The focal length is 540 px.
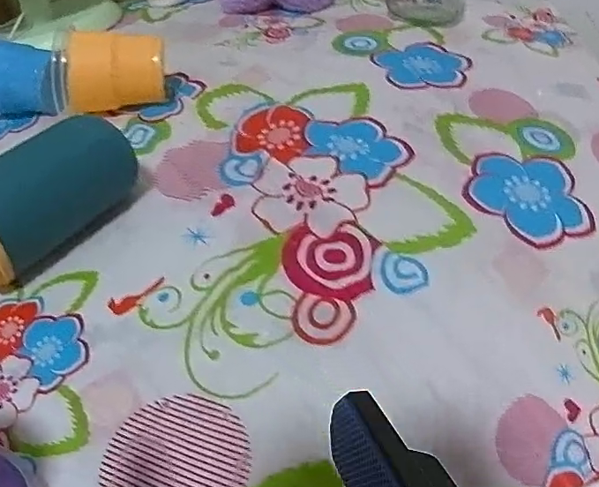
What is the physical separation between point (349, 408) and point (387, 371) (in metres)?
0.112

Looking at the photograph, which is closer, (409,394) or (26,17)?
(409,394)

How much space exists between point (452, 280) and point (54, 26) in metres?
0.529

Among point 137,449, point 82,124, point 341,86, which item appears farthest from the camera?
point 341,86

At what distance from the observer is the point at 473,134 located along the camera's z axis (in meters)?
0.346

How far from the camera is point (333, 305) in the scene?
246 mm

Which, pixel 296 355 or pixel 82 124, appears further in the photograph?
pixel 82 124

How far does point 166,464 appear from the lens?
0.624 ft

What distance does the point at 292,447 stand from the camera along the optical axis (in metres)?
0.196

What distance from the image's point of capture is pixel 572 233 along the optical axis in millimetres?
274

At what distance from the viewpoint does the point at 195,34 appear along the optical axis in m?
0.511

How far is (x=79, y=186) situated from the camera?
27.0 centimetres

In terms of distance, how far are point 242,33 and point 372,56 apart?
5.49 inches

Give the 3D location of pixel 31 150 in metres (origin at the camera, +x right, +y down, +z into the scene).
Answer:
(-0.144, -0.052, 0.267)

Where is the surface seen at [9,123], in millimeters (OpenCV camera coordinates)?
(-245, -107, 412)

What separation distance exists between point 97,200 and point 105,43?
0.150 m

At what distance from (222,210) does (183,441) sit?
140 millimetres

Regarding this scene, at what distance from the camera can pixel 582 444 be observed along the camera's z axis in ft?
0.612

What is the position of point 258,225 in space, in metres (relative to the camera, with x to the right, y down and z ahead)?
(-0.022, -0.010, 0.288)

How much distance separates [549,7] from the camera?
54.0cm

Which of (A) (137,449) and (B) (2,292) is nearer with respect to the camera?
(A) (137,449)

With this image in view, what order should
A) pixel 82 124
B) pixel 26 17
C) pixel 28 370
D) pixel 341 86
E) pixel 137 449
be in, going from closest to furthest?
pixel 137 449, pixel 28 370, pixel 82 124, pixel 341 86, pixel 26 17

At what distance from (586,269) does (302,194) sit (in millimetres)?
161
